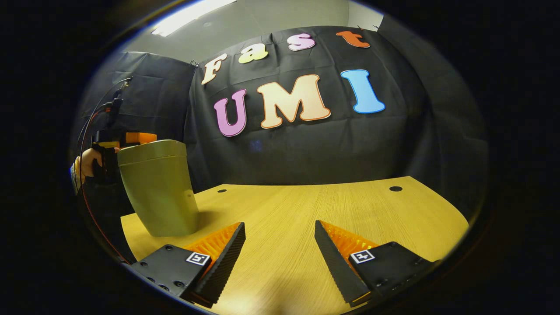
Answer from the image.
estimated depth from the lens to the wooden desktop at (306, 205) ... 45.3 cm.
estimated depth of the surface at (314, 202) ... 47.3 cm.
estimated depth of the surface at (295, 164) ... 72.1 cm.
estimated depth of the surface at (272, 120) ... 72.2 cm.
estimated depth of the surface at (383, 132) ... 51.0 cm.
